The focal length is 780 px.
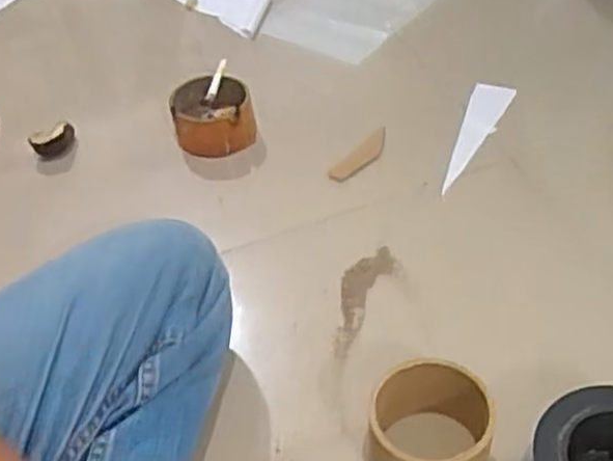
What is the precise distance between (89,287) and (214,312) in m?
0.088

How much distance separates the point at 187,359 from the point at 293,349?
142 mm

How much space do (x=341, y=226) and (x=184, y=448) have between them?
11.43 inches

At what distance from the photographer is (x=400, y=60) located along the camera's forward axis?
3.089 ft

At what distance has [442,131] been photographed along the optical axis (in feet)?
2.682

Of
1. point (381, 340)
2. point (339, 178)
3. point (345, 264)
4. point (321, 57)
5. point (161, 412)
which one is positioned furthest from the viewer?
point (321, 57)

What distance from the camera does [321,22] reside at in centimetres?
100.4

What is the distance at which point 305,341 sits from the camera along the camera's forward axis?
652mm

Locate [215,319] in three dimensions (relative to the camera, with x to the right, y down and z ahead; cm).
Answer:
(-6.5, 6.4, 56.6)

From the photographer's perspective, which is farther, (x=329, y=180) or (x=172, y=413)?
(x=329, y=180)

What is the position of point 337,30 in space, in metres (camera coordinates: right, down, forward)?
(0.040, -0.251, 0.988)

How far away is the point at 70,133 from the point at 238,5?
31.8 cm

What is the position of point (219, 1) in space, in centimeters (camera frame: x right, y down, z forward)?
(-11.4, -30.3, 106.1)

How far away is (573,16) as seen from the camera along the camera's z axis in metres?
1.009

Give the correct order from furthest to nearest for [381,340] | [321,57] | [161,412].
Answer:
[321,57] → [381,340] → [161,412]

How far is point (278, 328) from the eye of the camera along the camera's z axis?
0.672m

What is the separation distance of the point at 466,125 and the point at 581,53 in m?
0.229

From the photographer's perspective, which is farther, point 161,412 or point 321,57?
point 321,57

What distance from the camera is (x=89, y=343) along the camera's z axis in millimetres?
496

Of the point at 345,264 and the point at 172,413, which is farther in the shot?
the point at 345,264

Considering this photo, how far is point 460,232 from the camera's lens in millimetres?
722

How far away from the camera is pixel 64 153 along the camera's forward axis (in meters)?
0.848

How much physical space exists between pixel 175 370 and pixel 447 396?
0.191 meters
